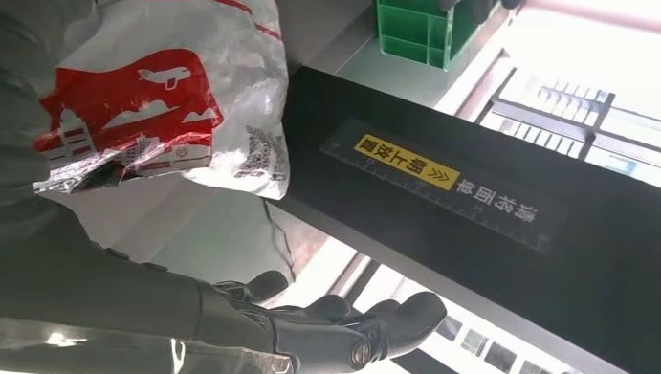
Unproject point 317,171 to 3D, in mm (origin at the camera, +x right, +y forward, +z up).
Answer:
(-11, 347, 12)

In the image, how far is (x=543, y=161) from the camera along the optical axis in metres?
0.314

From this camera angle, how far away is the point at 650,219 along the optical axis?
0.889 ft

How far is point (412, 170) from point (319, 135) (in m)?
0.093

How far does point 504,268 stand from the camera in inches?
10.60

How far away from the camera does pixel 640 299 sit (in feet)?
0.796

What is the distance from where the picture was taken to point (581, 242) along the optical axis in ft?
0.885

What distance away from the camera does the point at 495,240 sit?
282 mm

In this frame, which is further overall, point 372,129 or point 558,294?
point 372,129

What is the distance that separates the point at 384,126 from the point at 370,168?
4.8 centimetres

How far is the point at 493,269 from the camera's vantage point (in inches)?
10.64

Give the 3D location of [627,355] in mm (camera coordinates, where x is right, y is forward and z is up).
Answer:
(168, 226, -95)

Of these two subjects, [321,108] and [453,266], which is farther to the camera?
[321,108]

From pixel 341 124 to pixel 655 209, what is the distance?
0.242 meters

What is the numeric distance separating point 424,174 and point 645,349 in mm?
176

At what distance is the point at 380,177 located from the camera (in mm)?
331

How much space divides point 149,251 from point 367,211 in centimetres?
20.2

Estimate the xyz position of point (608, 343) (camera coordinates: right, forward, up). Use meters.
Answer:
(0.160, 0.232, -0.091)

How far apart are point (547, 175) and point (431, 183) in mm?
84

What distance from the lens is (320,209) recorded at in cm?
32.4

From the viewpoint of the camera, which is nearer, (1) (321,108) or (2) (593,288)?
(2) (593,288)
